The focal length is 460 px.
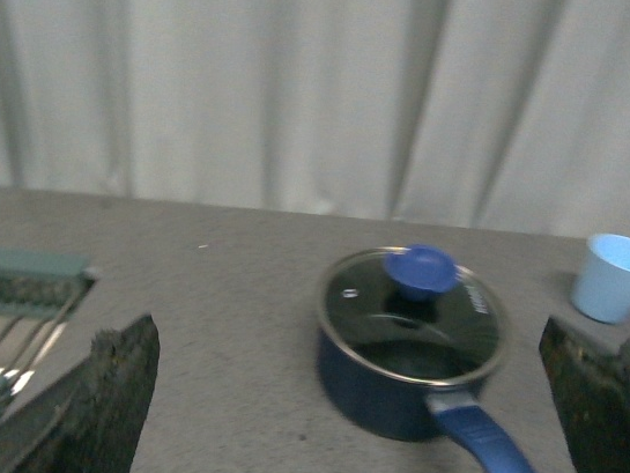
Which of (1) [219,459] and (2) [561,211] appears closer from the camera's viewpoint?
(1) [219,459]

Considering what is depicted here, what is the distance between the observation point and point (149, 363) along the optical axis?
0.091m

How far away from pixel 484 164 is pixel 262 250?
34.3cm

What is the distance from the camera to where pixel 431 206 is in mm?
702

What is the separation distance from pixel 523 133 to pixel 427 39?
178mm

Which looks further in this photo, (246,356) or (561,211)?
(561,211)

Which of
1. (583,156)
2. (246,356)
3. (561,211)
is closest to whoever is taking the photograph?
(246,356)

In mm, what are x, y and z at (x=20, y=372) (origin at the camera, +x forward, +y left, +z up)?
(470, 311, -144)

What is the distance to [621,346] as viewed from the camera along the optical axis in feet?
1.734

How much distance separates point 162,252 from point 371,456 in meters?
0.370

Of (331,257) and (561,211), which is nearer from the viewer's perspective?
(331,257)

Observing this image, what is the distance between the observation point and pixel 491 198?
689mm

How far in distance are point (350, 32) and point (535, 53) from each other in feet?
0.768

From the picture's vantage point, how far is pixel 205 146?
0.663m

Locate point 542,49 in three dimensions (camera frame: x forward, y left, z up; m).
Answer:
(0.574, -0.280, 0.230)

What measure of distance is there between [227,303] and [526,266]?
0.415m

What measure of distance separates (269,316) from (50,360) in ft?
0.742

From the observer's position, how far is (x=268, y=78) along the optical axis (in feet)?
2.017

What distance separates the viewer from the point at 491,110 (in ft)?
2.071

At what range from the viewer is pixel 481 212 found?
711 millimetres

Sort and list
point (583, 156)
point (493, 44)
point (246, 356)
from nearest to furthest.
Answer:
point (246, 356) < point (493, 44) < point (583, 156)

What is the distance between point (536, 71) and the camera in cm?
58.3

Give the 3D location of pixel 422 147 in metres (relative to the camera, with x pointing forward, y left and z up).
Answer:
(0.636, -0.146, 0.121)
